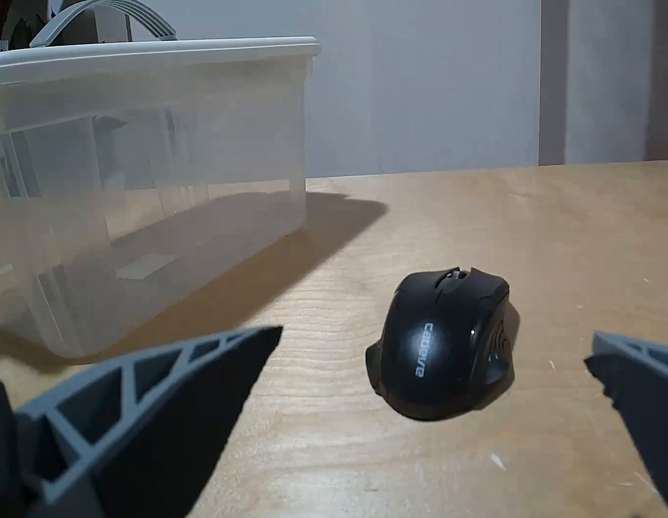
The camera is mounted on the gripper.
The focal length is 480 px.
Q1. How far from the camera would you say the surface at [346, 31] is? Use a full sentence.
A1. From where the picture was taken, the surface at [346, 31] is about 58.3 in away.

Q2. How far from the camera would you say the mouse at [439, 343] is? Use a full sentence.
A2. From where the picture was taken, the mouse at [439, 343] is about 8.8 in away.

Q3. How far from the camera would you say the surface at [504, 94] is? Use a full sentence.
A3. From where the picture was taken, the surface at [504, 94] is about 52.9 in away.

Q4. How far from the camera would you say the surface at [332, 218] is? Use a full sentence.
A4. From where the picture was taken, the surface at [332, 218] is about 19.0 in away.

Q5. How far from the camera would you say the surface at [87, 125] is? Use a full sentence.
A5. From where the picture was taken, the surface at [87, 125] is about 9.9 in away.

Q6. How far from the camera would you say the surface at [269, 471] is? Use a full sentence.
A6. From where the picture was taken, the surface at [269, 471] is about 8.1 in away.

